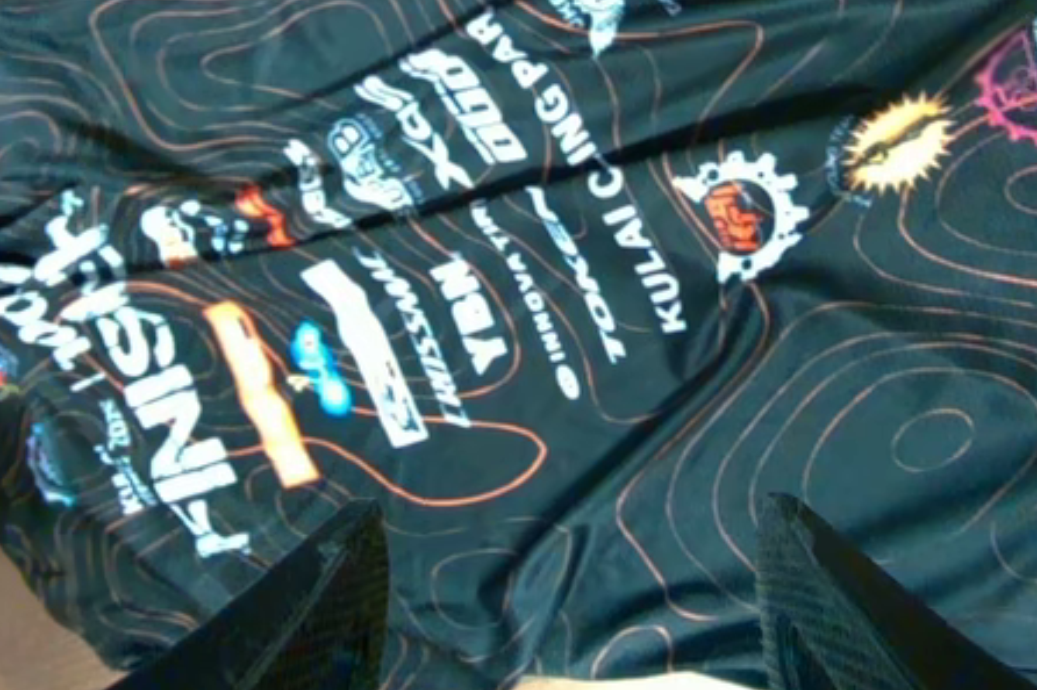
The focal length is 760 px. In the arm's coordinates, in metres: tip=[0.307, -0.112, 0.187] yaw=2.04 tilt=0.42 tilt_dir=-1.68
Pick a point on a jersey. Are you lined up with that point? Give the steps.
Jersey: at (645, 214)
Where the gripper would land: (761, 271)
Gap right in the picture ≈ -0.044 m
Gap up in the picture ≈ 0.019 m
Picture right, in the arm's axes = (cos(yaw), sin(yaw)) = (cos(2.04), sin(2.04)) = (-0.452, 0.892)
Picture up, in the arm's axes = (-sin(yaw), cos(yaw)) = (-0.892, -0.452)
Move = gap right × picture right + gap up × picture up = -0.044 × (-0.452, 0.892) + 0.019 × (-0.892, -0.452) = (0.003, -0.048) m
New position = tip + move = (0.307, -0.112) + (0.003, -0.048) = (0.310, -0.160) m
Length of the move = √(0.003² + (-0.048)²) = 0.048 m
Lined up (within 0.02 m)? 0.048 ≥ 0.02, so no
